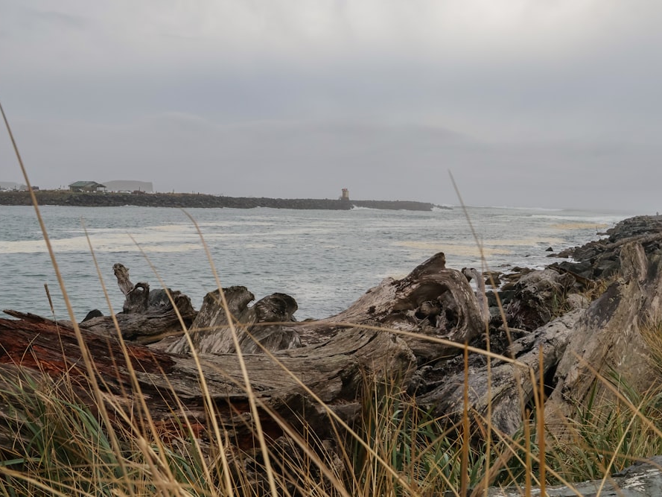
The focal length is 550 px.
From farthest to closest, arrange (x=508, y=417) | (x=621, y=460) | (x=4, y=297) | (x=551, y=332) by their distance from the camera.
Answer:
(x=4, y=297) > (x=551, y=332) > (x=508, y=417) > (x=621, y=460)

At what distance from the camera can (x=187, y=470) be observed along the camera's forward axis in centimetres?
206

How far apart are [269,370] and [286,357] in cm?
31

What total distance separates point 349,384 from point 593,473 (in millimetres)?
1389

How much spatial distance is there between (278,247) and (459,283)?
24.5m

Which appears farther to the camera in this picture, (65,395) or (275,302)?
(275,302)

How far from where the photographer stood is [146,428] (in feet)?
8.91

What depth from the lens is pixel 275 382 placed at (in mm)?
3099

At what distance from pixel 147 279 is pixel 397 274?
8249 mm

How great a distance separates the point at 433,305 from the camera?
19.8ft

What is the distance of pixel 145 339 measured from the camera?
5600mm

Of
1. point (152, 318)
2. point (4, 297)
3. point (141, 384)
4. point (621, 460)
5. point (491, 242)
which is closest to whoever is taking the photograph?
point (621, 460)

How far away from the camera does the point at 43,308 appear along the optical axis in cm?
1154

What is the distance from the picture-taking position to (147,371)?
9.47 ft

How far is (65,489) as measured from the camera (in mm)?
2069

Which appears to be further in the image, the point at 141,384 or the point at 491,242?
the point at 491,242

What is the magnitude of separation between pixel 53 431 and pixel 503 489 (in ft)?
5.75

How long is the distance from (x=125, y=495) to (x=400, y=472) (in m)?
1.42

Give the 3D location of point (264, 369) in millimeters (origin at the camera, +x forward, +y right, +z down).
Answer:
(3212, -390, 714)

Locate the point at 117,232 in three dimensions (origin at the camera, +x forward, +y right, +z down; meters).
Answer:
(37.93, -14.96, -1.14)

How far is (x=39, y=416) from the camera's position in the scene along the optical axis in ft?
7.38

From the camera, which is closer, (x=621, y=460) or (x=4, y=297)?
(x=621, y=460)

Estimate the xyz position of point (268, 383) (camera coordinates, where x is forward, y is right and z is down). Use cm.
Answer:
(308, -35, 76)
